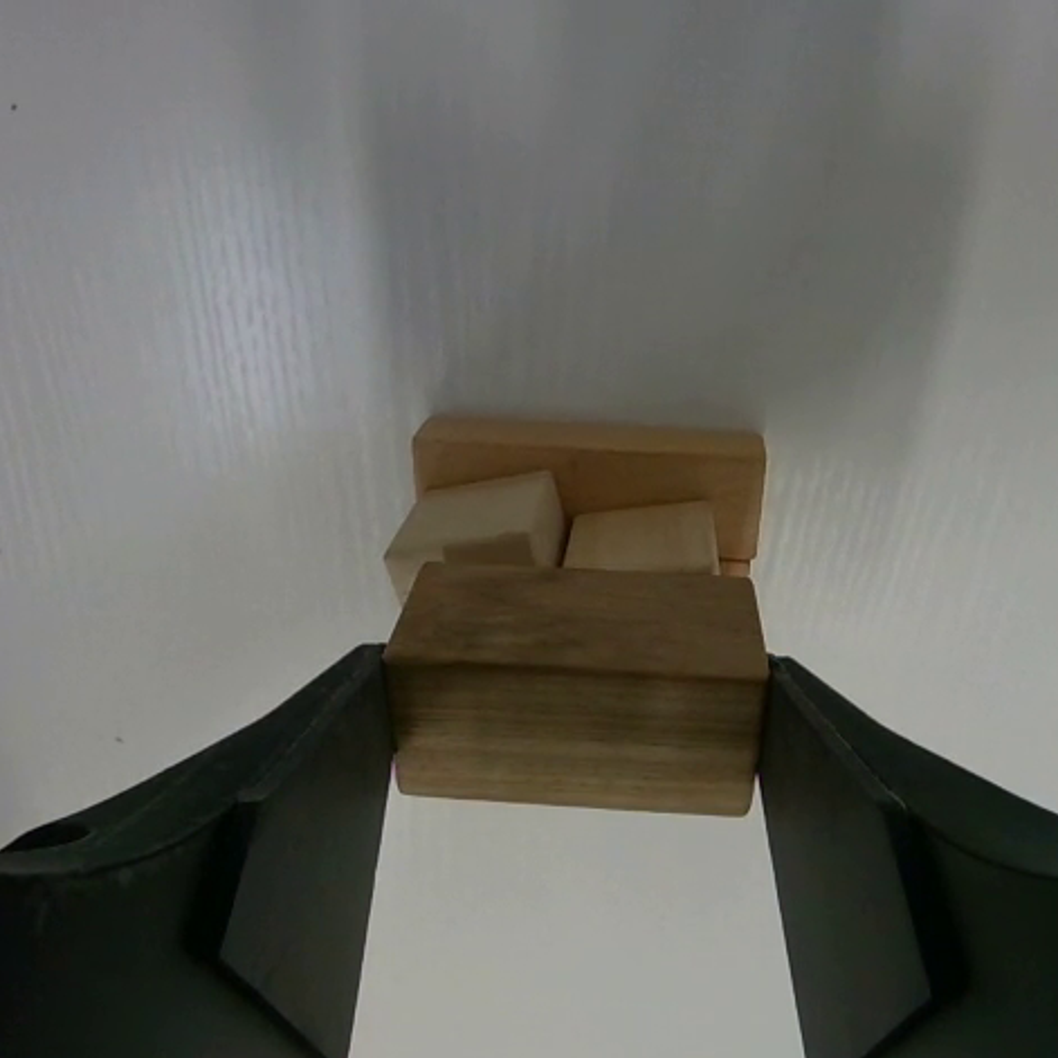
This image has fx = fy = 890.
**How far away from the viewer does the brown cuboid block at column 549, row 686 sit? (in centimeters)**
13.4cm.

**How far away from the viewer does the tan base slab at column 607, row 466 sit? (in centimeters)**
18.6cm.

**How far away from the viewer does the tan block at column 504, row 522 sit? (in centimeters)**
17.1cm.

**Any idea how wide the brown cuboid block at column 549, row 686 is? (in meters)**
0.039m.

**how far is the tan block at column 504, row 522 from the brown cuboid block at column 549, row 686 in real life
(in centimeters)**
4.6cm.

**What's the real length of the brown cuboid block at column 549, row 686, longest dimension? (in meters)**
0.057m.

